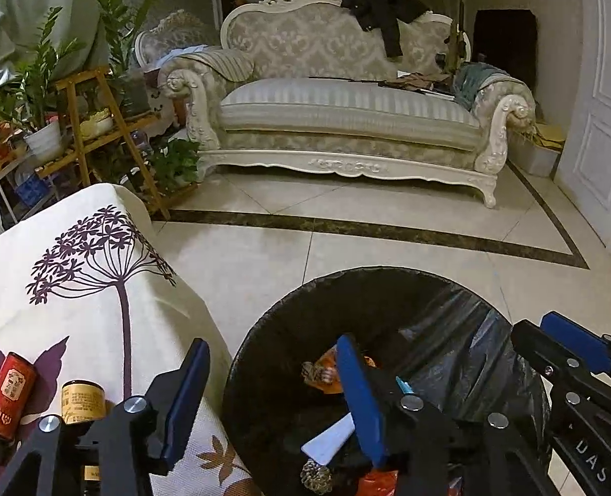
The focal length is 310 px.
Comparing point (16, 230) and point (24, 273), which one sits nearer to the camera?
point (24, 273)

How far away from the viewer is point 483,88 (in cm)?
118.8

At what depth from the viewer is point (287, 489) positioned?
0.167 meters

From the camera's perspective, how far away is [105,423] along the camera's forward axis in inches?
2.23

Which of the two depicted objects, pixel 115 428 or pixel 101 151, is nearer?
pixel 115 428

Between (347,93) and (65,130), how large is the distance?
1.214m

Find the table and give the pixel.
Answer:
(79, 293)

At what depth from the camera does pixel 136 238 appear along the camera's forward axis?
236mm

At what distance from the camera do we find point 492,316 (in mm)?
256

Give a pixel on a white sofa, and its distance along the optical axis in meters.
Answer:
(348, 109), 1.262 meters

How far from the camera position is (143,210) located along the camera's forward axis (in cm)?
39.1

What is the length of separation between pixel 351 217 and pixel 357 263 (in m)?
0.295

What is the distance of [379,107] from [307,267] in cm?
79.0

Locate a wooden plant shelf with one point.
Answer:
(104, 134)

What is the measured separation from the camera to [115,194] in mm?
283

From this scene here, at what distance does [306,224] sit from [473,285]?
0.732m

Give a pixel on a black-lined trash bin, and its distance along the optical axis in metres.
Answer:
(269, 333), 0.258 metres

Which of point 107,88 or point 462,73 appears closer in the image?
point 107,88

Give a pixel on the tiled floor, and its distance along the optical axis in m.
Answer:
[368, 253], 1.166 m

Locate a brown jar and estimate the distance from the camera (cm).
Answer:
[83,401], 9.9 cm

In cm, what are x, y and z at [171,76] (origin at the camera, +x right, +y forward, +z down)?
(-63.4, 124.0, -87.2)

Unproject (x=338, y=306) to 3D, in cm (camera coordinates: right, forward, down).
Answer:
(3.4, 30.4, 5.8)

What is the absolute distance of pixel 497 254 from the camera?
1.177 metres
